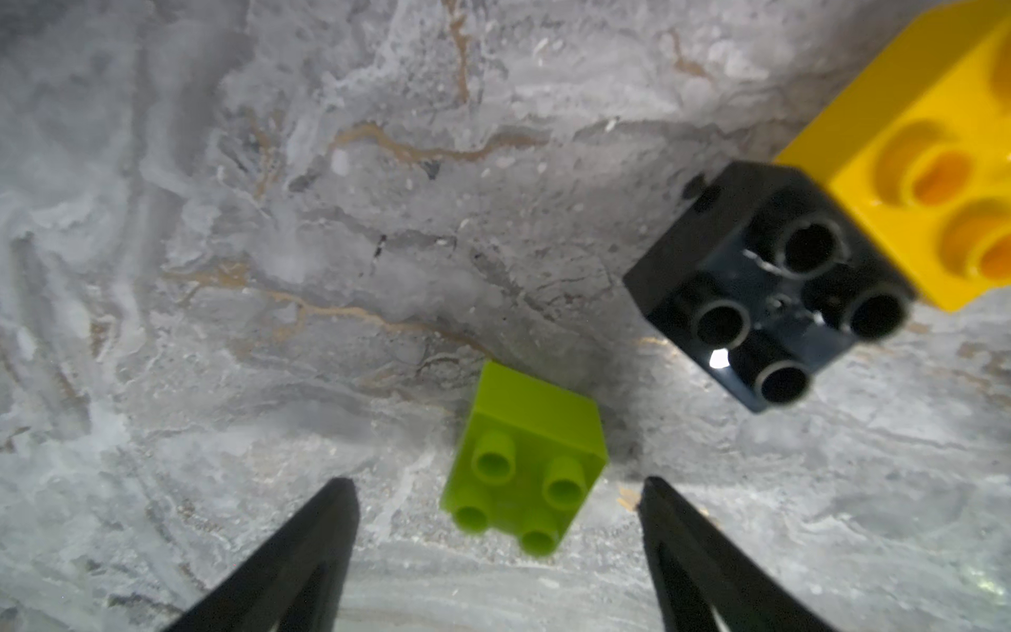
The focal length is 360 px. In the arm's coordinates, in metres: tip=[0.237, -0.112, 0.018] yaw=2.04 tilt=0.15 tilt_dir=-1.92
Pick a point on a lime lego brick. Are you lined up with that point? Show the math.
Lime lego brick: at (531, 457)
Spot straight below the gripper: (499, 503)
Offset right in the image ≈ 0.009 m
Offset up in the image ≈ 0.024 m
Image right, in the arm's axes = (cos(yaw), sin(yaw)) = (cos(2.04), sin(2.04)) = (-0.452, 0.892)
Image up, in the arm's axes = (-sin(yaw), cos(yaw)) = (-0.892, -0.452)
Move = offset right · image right + offset up · image up = 0.009 · (-0.452, 0.892) + 0.024 · (-0.892, -0.452) = (-0.025, -0.003) m
New position = tip + move = (0.237, -0.112) + (-0.025, -0.003) = (0.212, -0.115) m
Length of the move = √((-0.025)² + (-0.003)²) = 0.025 m
Lined up (within 0.02 m)? 0.025 ≥ 0.02, so no
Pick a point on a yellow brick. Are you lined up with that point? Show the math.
Yellow brick: at (907, 146)
Spot straight below the gripper: (499, 503)
Offset right in the image ≈ 0.063 m
Offset up in the image ≈ 0.082 m
Image right, in the arm's axes = (cos(yaw), sin(yaw)) = (cos(2.04), sin(2.04)) = (-0.452, 0.892)
Image up, in the arm's axes = (-sin(yaw), cos(yaw)) = (-0.892, -0.452)
Move = offset right · image right + offset up · image up = 0.063 · (-0.452, 0.892) + 0.082 · (-0.892, -0.452) = (-0.102, 0.019) m
New position = tip + move = (0.237, -0.112) + (-0.102, 0.019) = (0.135, -0.093) m
Length of the move = √((-0.102)² + 0.019²) = 0.104 m
Lined up (within 0.02 m)? 0.104 ≥ 0.02, so no
